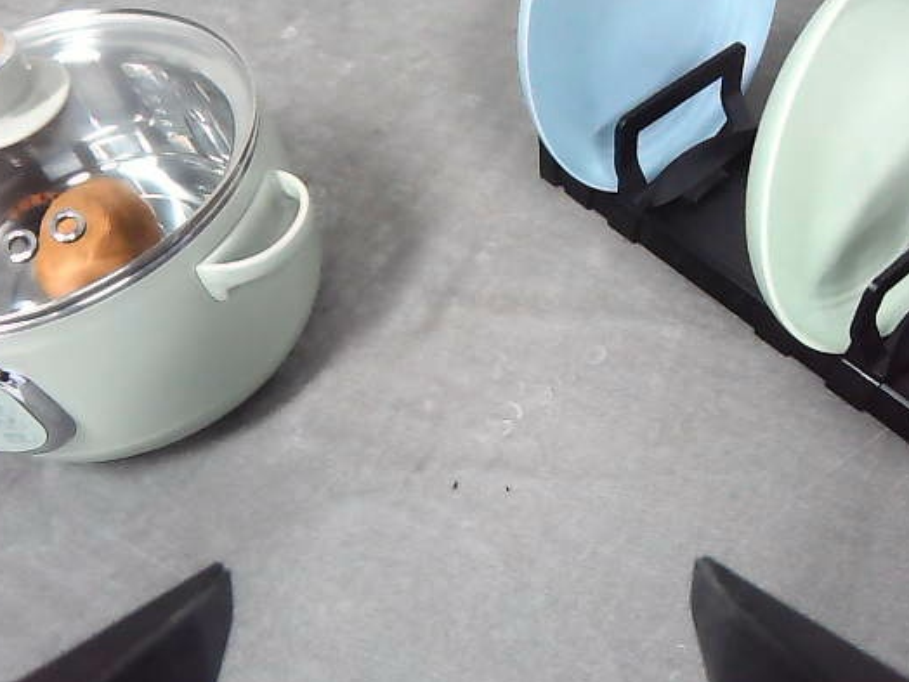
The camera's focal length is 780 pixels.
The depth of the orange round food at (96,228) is 42.8 cm.
